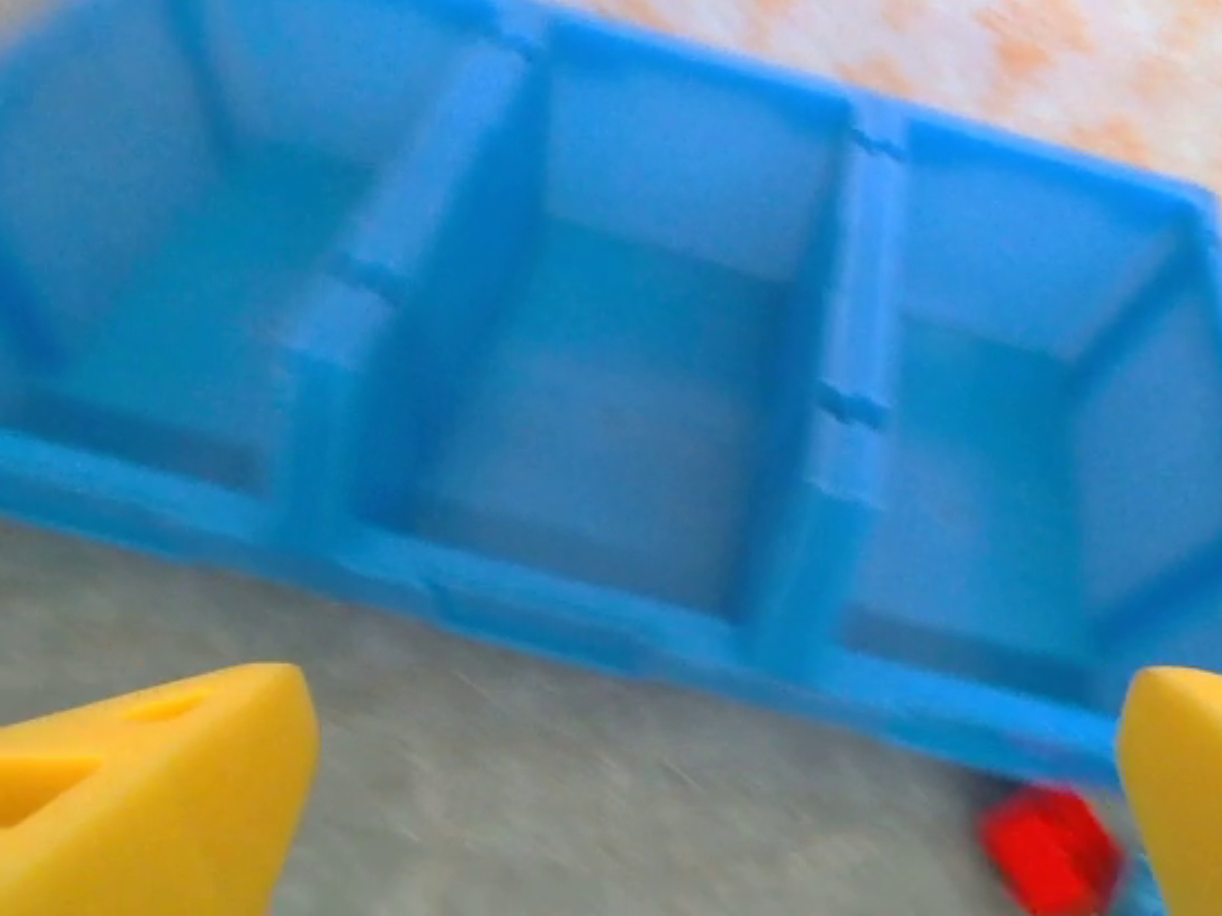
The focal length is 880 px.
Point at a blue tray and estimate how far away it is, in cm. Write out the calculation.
Location: (483, 311)
Edge pixels: (580, 662), (738, 59)
Apparent span = sqrt((738 - 580)**2 + (662 - 59)**2) = 623 px
Actual span ~ 24.6 cm
Distance = focal length * actual span / apparent span = 880 * 24.6 / 623 = 34.7 cm
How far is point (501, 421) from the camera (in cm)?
36.9
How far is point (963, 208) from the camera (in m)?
0.40
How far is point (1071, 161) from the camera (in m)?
0.37
